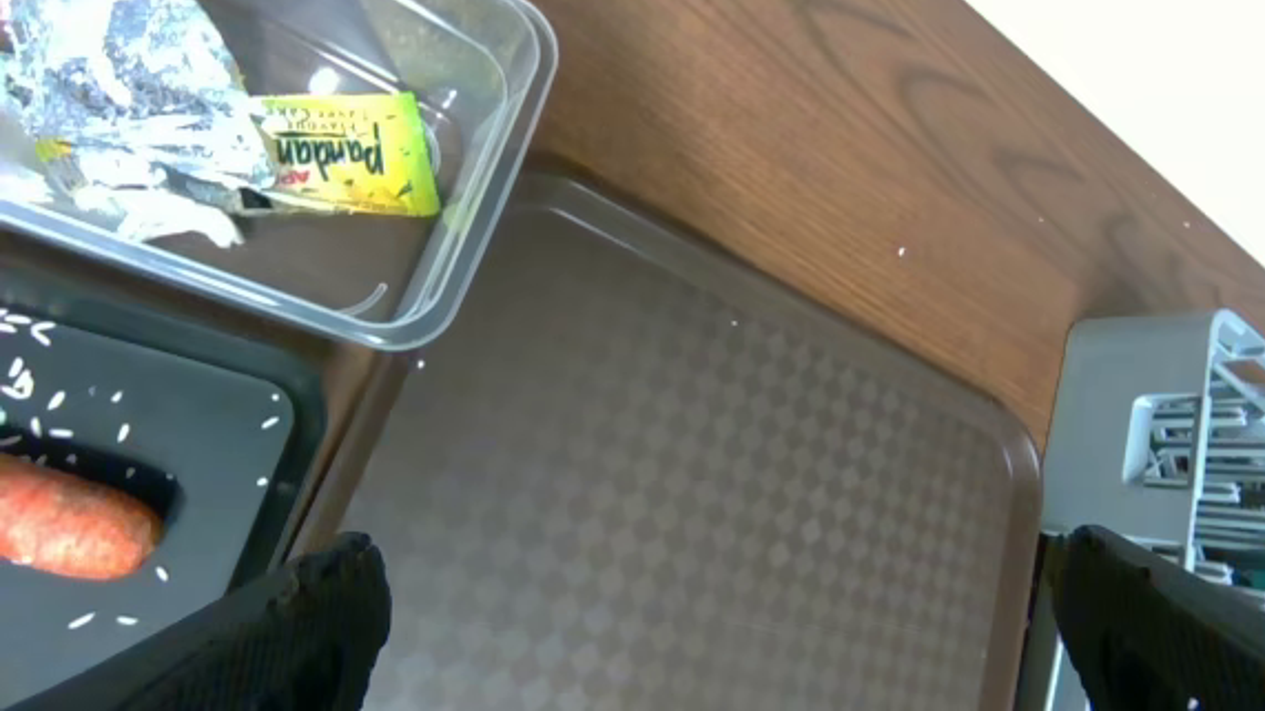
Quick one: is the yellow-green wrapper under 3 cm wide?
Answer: nope
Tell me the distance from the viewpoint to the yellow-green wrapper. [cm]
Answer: Maybe 29.8 cm.
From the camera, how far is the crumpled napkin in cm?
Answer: Maybe 23.8 cm.
